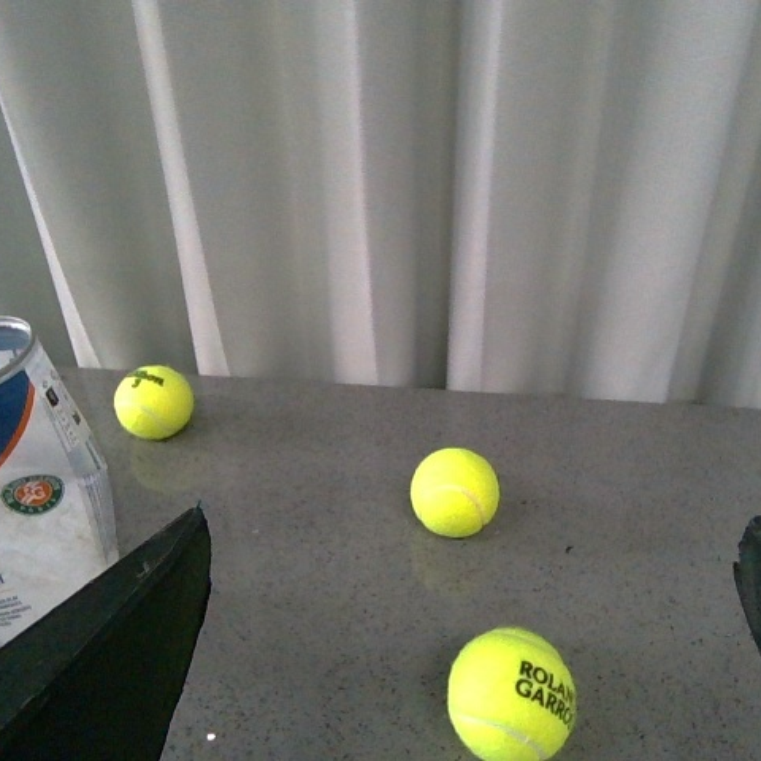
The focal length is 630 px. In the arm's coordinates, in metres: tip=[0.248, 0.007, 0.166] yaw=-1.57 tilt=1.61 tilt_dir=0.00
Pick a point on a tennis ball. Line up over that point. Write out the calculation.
Tennis ball: pixel (511, 682)
Going straight down, the gripper lands: below the image
Offset right in the image ≈ 0.035 m
Offset up in the image ≈ 0.128 m
Image right, in the arm's axes = (cos(yaw), sin(yaw)) = (cos(-1.57), sin(-1.57)) = (0.001, -1.000)
Image up, in the arm's axes = (-sin(yaw), cos(yaw)) = (1.000, 0.001)
Move = offset right × image right + offset up × image up = 0.035 × (0.001, -1.000) + 0.128 × (1.000, 0.001) = (0.128, -0.035) m
Target = tip + move = (0.248, 0.007) + (0.128, -0.035) = (0.376, -0.028) m
Distance to move = √(0.128² + (-0.035)²) = 0.133 m
Lined up to begin with (within 0.02 m)? 0.133 ≥ 0.02, so no
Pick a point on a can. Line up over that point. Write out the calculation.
Can: pixel (7, 490)
Going straight down, the gripper lands: below the image
Offset right in the image ≈ -0.206 m
Offset up in the image ≈ 0.164 m
Image right, in the arm's axes = (cos(yaw), sin(yaw)) = (cos(-1.57), sin(-1.57)) = (0.001, -1.000)
Image up, in the arm's axes = (-sin(yaw), cos(yaw)) = (1.000, 0.001)
Move = offset right × image right + offset up × image up = -0.206 × (0.001, -1.000) + 0.164 × (1.000, 0.001) = (0.164, 0.206) m
Target = tip + move = (0.248, 0.007) + (0.164, 0.206) = (0.412, 0.213) m
Distance to move = √(0.164² + 0.206²) = 0.263 m
Lined up to begin with (within 0.02 m)? 0.263 ≥ 0.02, so no
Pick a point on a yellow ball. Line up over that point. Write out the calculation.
Yellow ball: pixel (454, 484)
Going straight down, the gripper lands: below the image
Offset right in the image ≈ 0.016 m
Offset up in the image ≈ 0.295 m
Image right, in the arm's axes = (cos(yaw), sin(yaw)) = (cos(-1.57), sin(-1.57)) = (0.001, -1.000)
Image up, in the arm's axes = (-sin(yaw), cos(yaw)) = (1.000, 0.001)
Move = offset right × image right + offset up × image up = 0.016 × (0.001, -1.000) + 0.295 × (1.000, 0.001) = (0.295, -0.016) m
Target = tip + move = (0.248, 0.007) + (0.295, -0.016) = (0.543, -0.009) m
Distance to move = √(0.295² + (-0.016)²) = 0.295 m
Lined up to begin with (within 0.02 m)? 0.295 ≥ 0.02, so no
